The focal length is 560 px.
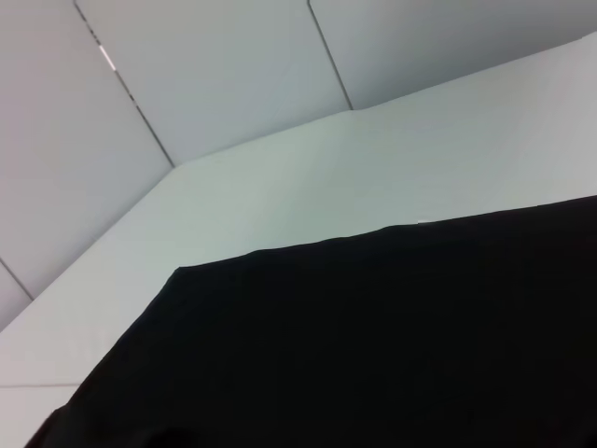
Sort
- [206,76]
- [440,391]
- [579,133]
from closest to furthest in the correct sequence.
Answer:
1. [440,391]
2. [579,133]
3. [206,76]

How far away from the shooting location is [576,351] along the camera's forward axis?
33.8 cm

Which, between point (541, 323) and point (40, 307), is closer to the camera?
point (541, 323)

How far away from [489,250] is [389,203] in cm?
16.7

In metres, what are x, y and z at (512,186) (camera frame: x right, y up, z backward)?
(0.193, 0.036, -0.528)

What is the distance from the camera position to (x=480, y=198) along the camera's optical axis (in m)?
0.534

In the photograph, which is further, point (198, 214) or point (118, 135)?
point (118, 135)

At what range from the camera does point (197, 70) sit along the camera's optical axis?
1.004m

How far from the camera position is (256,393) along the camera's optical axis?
1.421ft

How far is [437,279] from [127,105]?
0.802 meters

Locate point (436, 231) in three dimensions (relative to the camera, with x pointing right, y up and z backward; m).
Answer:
(0.120, -0.006, -0.516)

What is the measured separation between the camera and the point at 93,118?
100.8 centimetres

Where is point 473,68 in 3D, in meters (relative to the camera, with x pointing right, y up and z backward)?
(0.252, 0.234, -0.848)

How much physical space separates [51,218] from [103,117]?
21.4 centimetres

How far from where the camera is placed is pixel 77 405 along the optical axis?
0.528 meters

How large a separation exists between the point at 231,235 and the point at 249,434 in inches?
14.15

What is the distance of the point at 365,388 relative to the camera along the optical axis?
1.268 ft

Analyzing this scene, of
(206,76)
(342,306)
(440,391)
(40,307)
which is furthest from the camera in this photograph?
(206,76)

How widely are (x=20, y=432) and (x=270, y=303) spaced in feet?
0.902

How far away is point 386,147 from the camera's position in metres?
0.747

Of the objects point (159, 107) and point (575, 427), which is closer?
point (575, 427)

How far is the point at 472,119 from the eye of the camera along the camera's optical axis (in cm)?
70.1

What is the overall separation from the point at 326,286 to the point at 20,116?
64.2cm
